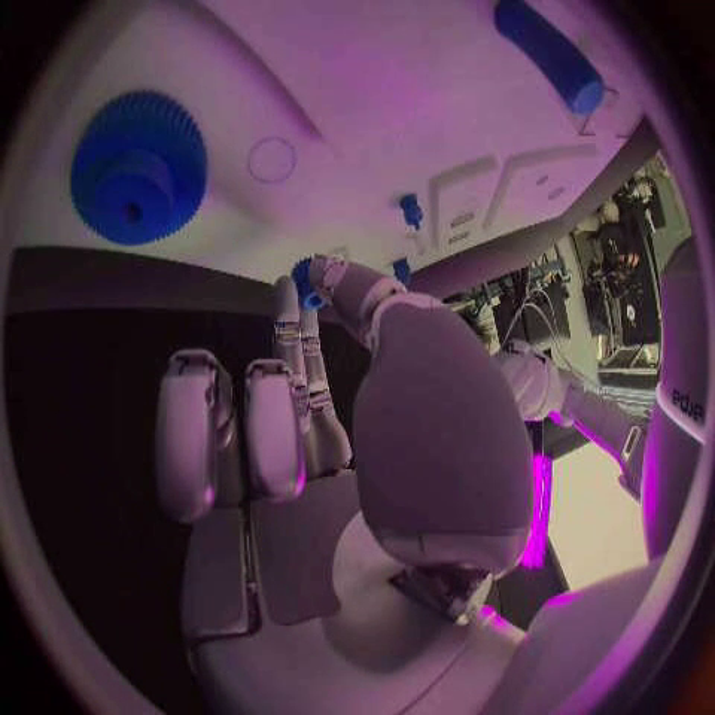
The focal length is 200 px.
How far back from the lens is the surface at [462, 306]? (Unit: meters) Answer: Roughly 1.462 m from the viewpoint.
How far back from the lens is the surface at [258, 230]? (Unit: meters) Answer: Roughly 0.118 m from the viewpoint.
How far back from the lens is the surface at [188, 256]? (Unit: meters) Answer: Roughly 0.105 m from the viewpoint.
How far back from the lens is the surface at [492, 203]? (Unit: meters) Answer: Roughly 0.145 m from the viewpoint.
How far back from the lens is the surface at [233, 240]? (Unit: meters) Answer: Roughly 0.115 m from the viewpoint.
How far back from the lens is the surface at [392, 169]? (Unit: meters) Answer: Roughly 0.104 m from the viewpoint.
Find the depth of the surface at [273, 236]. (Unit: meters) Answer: Roughly 0.130 m from the viewpoint.
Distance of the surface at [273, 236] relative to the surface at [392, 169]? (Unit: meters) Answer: I'd say 0.090 m.
